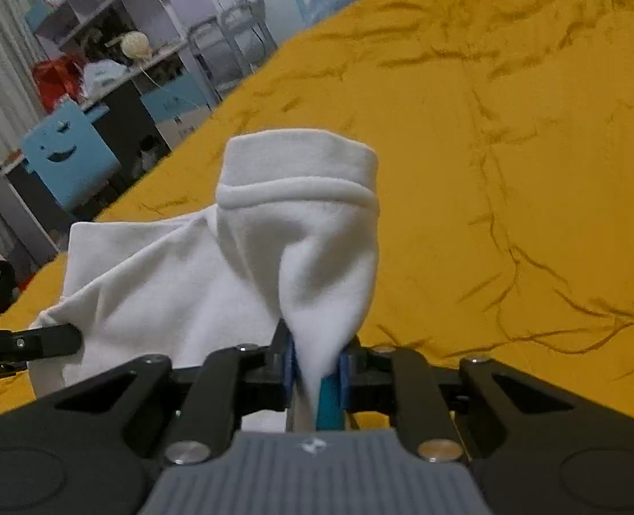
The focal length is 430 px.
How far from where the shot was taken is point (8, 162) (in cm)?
187.8

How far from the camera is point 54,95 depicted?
2312mm

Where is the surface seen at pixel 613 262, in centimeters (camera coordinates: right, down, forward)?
(27.0, 0.9, 32.6)

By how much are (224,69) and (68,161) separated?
2.949 ft

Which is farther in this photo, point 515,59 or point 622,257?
point 515,59

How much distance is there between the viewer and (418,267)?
1.454 ft

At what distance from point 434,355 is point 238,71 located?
199.8 centimetres

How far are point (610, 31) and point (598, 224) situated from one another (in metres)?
0.63

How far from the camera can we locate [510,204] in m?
0.45

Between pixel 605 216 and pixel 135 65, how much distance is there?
223.3 centimetres

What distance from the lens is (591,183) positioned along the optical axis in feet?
1.34

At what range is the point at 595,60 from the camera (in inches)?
23.56

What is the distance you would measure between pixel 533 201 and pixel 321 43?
99.7 cm

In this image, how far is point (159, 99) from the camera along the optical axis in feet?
6.95

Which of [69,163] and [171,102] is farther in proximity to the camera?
[171,102]

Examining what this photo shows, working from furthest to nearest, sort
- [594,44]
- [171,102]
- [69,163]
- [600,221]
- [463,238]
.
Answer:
1. [171,102]
2. [69,163]
3. [594,44]
4. [463,238]
5. [600,221]

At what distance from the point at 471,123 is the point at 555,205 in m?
0.26

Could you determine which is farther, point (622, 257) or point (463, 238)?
point (463, 238)

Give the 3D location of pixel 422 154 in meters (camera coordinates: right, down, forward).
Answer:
(0.158, -0.151, 0.614)

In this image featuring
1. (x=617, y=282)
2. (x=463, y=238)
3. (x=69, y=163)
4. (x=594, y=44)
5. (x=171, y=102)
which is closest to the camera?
(x=617, y=282)

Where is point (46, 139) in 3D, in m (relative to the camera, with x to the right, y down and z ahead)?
(-1.298, -0.544, 1.711)

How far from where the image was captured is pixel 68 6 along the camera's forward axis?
6.833 feet

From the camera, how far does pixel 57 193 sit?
1808 mm
